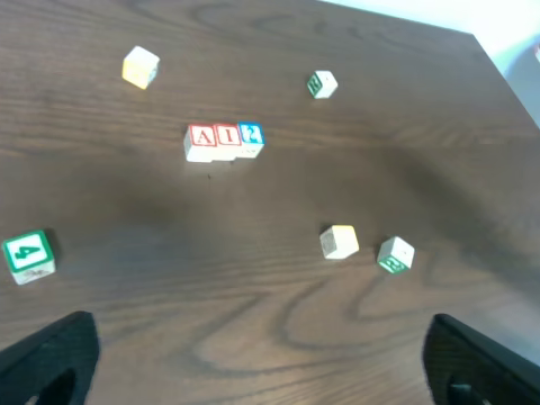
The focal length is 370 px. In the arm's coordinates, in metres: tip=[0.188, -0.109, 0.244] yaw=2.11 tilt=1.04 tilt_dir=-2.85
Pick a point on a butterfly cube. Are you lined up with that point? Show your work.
Butterfly cube: pixel (26, 249)
Going straight down, the gripper lands at: (133, 388)
Gap right in the picture ≈ -0.101 m
Gap up in the picture ≈ 0.093 m
Picture right, in the arm's axes = (cos(yaw), sin(yaw)) = (cos(2.11), sin(2.11)) = (-0.513, 0.858)
Picture up, in the arm's axes = (-sin(yaw), cos(yaw)) = (-0.858, -0.513)
Move = gap right × picture right + gap up × picture up = -0.101 × (-0.513, 0.858) + 0.093 × (-0.858, -0.513) = (-0.028, -0.134) m
Goal = tip + move = (0.188, -0.109) + (-0.028, -0.134) = (0.160, -0.243) m
Distance to move = √((-0.028)² + (-0.134)²) = 0.137 m
Lined up (within 0.02 m)? 0.137 ≥ 0.02, so no
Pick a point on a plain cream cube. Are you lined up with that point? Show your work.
Plain cream cube: pixel (339, 241)
Going straight down, the gripper lands at: (133, 388)
Gap right in the picture ≈ 0.193 m
Gap up in the picture ≈ 0.153 m
Picture right, in the arm's axes = (cos(yaw), sin(yaw)) = (cos(2.11), sin(2.11)) = (-0.513, 0.858)
Picture up, in the arm's axes = (-sin(yaw), cos(yaw)) = (-0.858, -0.513)
Move = gap right × picture right + gap up × picture up = 0.193 × (-0.513, 0.858) + 0.153 × (-0.858, -0.513) = (-0.230, 0.087) m
Goal = tip + move = (0.188, -0.109) + (-0.230, 0.087) = (-0.042, -0.022) m
Distance to move = √((-0.230)² + 0.087²) = 0.246 m
Lined up (within 0.02 m)? 0.246 ≥ 0.02, so no
